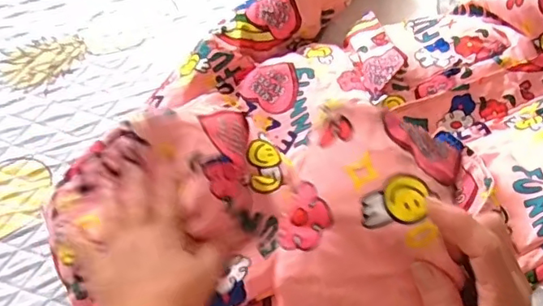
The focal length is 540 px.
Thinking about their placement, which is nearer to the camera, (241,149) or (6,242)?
(241,149)

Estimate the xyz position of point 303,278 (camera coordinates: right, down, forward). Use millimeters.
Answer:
(22, 79, 337)

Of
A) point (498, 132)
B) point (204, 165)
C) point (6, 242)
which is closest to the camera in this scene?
point (204, 165)

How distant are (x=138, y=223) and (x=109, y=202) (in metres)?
0.048

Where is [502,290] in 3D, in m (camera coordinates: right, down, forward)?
(0.134, 0.081, 0.289)

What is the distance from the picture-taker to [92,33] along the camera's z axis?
2.948ft

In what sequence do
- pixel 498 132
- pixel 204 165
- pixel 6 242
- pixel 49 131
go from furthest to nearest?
pixel 49 131, pixel 6 242, pixel 498 132, pixel 204 165

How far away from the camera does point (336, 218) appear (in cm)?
34.0

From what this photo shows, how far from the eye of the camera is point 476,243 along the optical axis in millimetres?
291

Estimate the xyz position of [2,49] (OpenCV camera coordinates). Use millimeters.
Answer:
(-366, -142, 906)

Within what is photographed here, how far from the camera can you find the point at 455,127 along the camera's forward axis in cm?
60.4

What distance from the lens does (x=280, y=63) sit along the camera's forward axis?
27.33 inches

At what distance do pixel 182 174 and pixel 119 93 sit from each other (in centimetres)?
32.6

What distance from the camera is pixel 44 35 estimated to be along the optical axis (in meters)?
0.912

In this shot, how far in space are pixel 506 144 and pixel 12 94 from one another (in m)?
0.656

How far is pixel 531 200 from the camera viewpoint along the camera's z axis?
0.469 m

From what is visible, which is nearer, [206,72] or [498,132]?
[498,132]

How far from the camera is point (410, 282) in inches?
12.95

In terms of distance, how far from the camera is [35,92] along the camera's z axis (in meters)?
0.839

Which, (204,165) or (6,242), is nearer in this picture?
(204,165)

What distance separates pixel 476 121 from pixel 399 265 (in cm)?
33.5

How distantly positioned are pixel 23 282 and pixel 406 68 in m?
0.486

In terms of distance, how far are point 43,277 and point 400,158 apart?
1.522 feet
